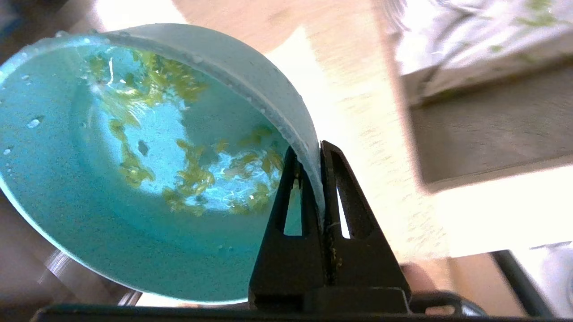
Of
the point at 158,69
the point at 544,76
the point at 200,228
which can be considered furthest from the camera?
the point at 544,76

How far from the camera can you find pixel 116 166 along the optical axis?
15.7 centimetres

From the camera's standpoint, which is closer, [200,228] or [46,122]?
[46,122]

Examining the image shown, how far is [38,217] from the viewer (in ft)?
0.428

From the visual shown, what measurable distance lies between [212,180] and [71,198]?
70mm

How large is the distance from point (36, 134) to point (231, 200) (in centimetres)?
9.5

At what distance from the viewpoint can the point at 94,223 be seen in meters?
0.152

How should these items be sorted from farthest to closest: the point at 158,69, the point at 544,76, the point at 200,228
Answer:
the point at 544,76 → the point at 200,228 → the point at 158,69

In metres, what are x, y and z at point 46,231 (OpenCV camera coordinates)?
(-0.113, 0.032, 0.133)

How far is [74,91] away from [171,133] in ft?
0.147

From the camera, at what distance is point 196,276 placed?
0.160 m

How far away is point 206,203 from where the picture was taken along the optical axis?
172mm

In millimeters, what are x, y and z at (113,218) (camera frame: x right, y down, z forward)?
(-97, 31, 160)

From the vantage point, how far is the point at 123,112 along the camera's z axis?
0.143 metres

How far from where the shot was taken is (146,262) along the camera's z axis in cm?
15.9

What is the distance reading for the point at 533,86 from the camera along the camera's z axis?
40.3 centimetres

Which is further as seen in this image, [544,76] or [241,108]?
[544,76]

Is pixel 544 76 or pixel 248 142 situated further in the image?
pixel 544 76

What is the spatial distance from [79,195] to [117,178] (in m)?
0.019

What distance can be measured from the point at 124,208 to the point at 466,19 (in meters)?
0.463

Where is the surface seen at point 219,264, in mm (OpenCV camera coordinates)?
(-39, 59, 165)

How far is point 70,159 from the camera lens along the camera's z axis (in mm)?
142
